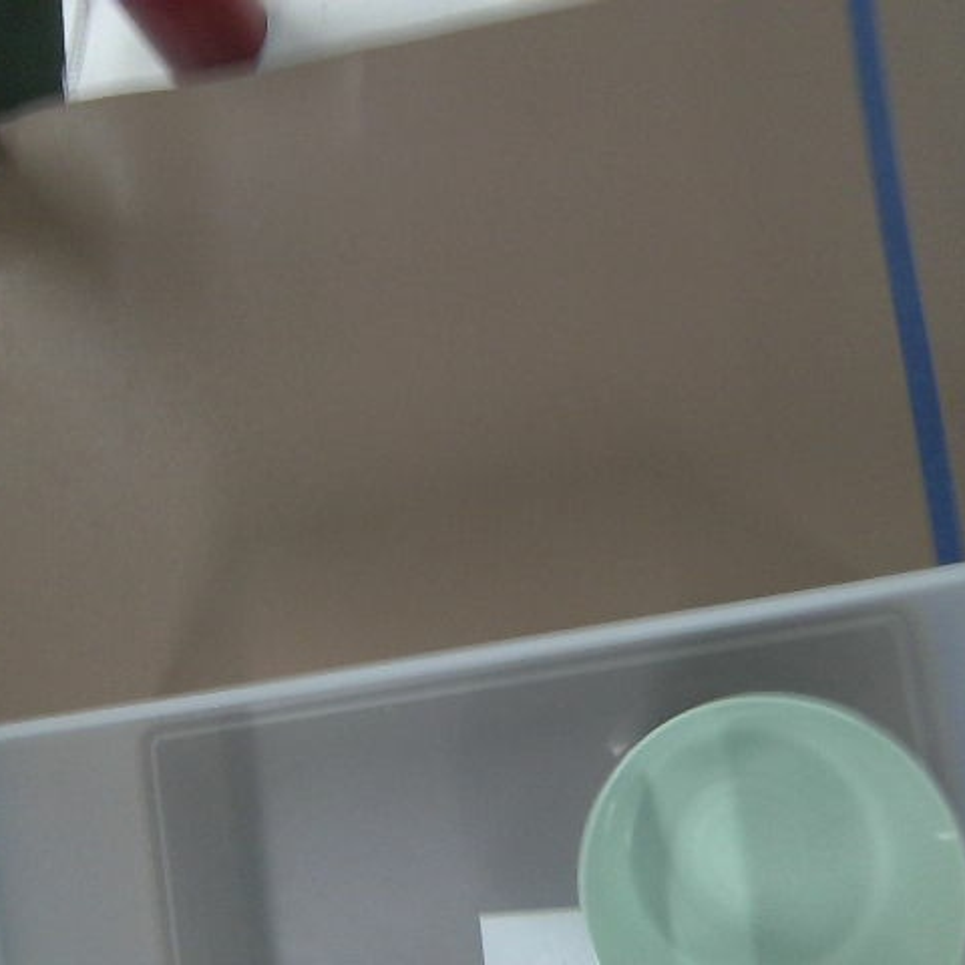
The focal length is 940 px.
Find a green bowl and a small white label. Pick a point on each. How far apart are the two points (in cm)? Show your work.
Green bowl: pixel (766, 833), depth ≈ 31.0 cm
Small white label: pixel (547, 935), depth ≈ 31.8 cm
Offset across the image ≈ 8.1 cm
Depth offset = 31.8 − 31.0 = 0.8 cm
Total distance = √(offset across the image² + depth offset²) = √(8.1² + 0.8²) = 8.1 cm
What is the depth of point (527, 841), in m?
0.322
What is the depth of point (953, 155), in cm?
32.6
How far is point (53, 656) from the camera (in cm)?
35.6
